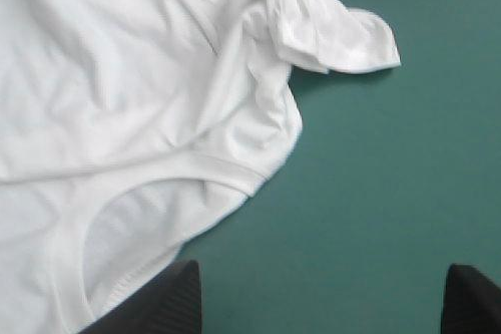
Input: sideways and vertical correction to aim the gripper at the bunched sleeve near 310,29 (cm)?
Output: left by 0.8 and up by 3.5
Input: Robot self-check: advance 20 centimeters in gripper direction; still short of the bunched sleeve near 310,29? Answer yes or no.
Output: yes
